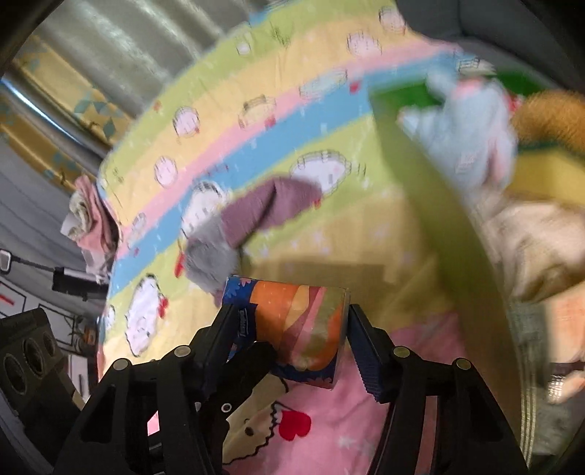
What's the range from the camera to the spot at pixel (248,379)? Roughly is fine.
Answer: ~4 inches
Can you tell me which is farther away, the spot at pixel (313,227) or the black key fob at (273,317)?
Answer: black key fob not found
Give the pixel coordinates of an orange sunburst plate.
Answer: not in view
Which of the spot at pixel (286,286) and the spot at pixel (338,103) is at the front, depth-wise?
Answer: the spot at pixel (286,286)
